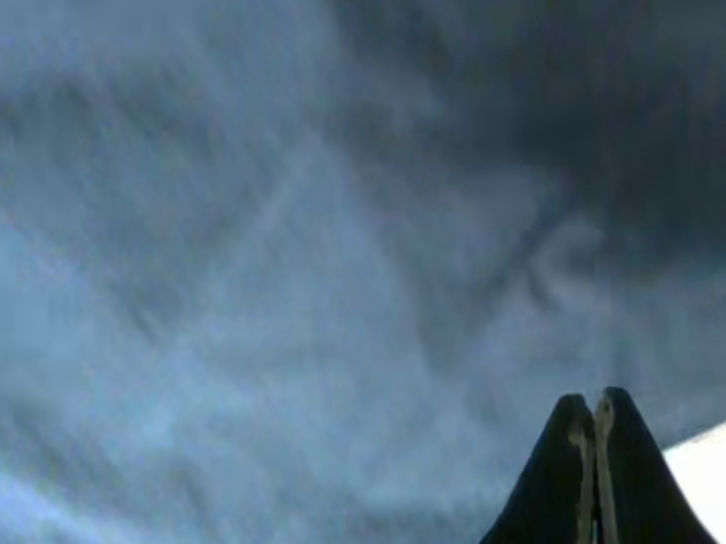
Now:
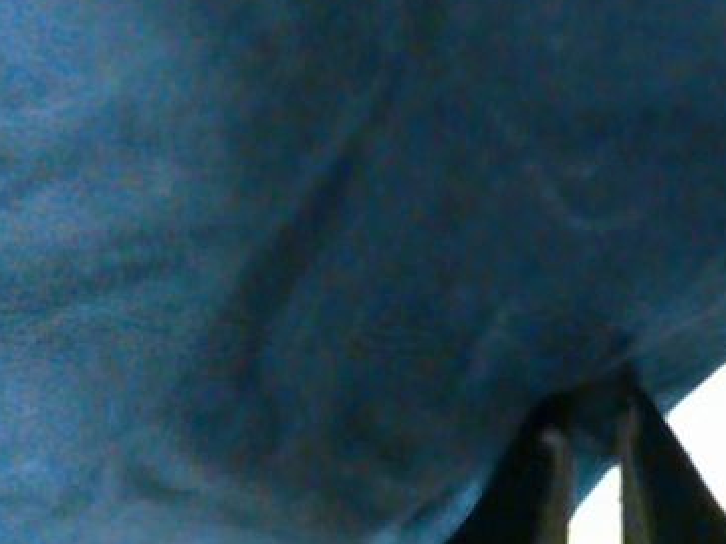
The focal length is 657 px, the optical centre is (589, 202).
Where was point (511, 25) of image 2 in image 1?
out of view
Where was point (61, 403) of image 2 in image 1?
[406, 233]
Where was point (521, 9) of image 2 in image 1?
out of view
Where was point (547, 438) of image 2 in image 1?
on the gripper
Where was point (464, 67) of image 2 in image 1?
out of view
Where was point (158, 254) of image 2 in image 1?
[502, 140]
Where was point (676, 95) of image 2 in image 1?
out of view
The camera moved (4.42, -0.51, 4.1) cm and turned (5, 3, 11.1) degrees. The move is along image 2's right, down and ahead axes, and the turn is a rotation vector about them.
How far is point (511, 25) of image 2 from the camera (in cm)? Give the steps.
Match in image 1: out of view, so can't triangulate
Depth ≈ 10.4 cm
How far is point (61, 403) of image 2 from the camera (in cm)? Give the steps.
Match in image 1: (406, 233)
Lens distortion: small
Corrected for the turn = (406, 233) rotated by (-5, -3, -11.1) degrees = (382, 331)
Parallax in x = 382 − 61 = 321 px
Pixels from centre = 382 − 589 = -207 px
Depth = (focal length × move right − pixels from centre × move ahead) ÷ parallax = (657 × 4.42 − (-207) × 4.1) ÷ 321 = (2903.94 − (-848.7)) ÷ 321 = 3752.64 ÷ 321 = 11.7 cm
